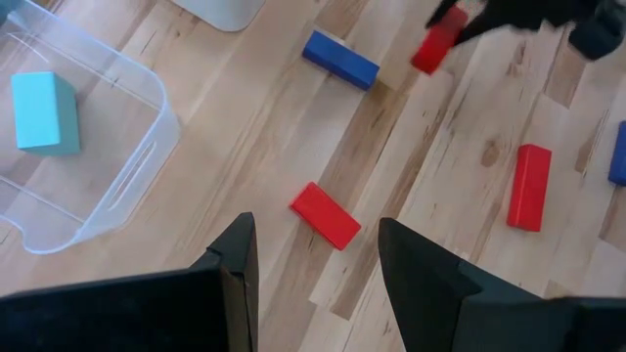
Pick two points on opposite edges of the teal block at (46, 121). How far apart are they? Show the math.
Physical size ≈ 6.6 cm
Edge pixels: (43, 71), (48, 154)
Apparent size = √((48 − 43)² + (154 − 71)²) = 83 px
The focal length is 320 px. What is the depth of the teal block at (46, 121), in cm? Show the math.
Depth = focal length × physical size / apparent size = 320 × 6.6 / 83 = 25.4 cm
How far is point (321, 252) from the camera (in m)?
0.304
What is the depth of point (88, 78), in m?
0.287
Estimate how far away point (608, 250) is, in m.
0.353
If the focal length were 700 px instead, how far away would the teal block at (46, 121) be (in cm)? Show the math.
Depth = focal length × physical size / apparent size = 700 × 6.6 / 83 = 55.7 cm
